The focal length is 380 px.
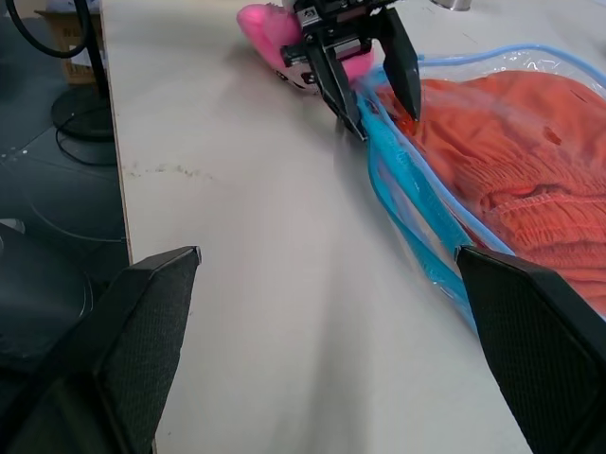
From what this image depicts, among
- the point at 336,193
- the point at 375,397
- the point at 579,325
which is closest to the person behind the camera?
the point at 579,325

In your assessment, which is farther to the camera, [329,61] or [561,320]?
[329,61]

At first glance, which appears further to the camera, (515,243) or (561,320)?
(515,243)

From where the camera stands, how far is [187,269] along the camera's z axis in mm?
96

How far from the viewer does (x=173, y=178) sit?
0.226 m

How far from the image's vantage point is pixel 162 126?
25.5cm

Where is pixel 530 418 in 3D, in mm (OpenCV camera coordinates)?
(44, 37, 71)

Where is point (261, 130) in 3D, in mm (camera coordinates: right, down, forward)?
(-26, -68, 265)

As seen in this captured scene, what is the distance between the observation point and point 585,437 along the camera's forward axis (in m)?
0.061

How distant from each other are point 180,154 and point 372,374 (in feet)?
0.565

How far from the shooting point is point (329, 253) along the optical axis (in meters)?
0.208

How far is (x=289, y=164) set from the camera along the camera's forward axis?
0.246 metres

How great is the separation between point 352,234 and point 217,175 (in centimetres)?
9.0

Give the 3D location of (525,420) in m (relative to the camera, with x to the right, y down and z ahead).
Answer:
(0.044, 0.038, 0.072)

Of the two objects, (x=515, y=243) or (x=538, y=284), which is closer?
(x=538, y=284)

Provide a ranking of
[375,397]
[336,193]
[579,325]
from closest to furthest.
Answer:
[579,325], [375,397], [336,193]

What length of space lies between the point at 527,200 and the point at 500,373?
0.137 meters

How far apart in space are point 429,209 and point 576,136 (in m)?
0.126

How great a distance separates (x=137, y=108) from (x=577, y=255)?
277 mm

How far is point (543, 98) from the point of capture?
0.259m

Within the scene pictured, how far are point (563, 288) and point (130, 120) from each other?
0.853 ft

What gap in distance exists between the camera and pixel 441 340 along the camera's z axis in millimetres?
186

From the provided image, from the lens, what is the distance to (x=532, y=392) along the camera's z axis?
71 millimetres
